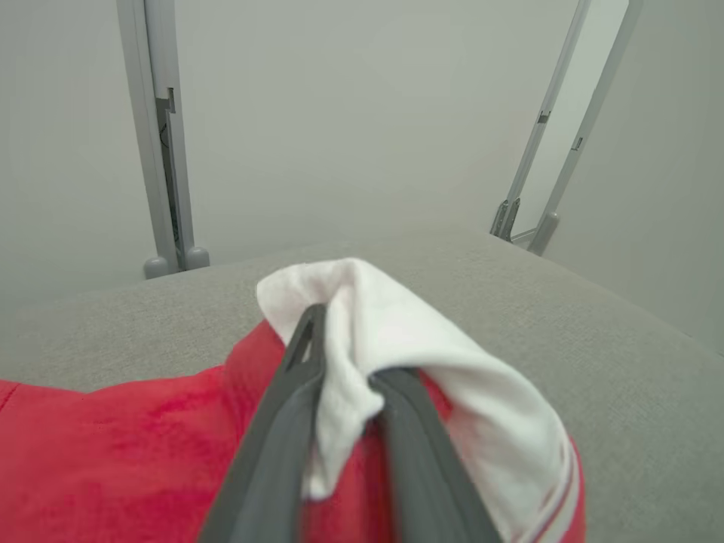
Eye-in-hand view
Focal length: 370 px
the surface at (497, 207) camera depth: 124.7 cm
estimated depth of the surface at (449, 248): 54.3 cm
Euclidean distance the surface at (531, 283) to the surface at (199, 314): 41.3 cm
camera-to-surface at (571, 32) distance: 94.7 cm
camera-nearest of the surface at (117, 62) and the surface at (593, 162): The surface at (117, 62)
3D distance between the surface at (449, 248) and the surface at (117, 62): 51.6 cm
